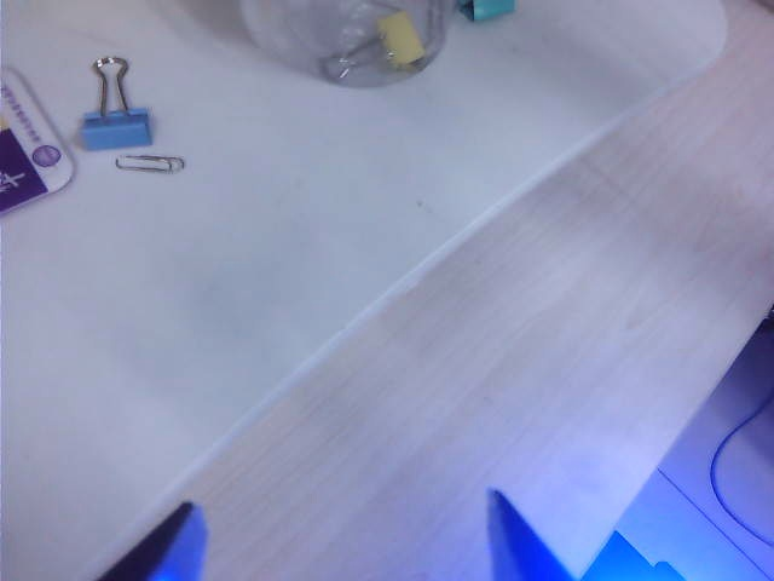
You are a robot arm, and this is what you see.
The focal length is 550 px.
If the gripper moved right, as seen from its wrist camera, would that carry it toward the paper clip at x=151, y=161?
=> no
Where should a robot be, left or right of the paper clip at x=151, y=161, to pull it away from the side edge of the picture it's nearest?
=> right
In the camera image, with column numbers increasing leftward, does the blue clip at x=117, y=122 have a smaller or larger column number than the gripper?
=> larger
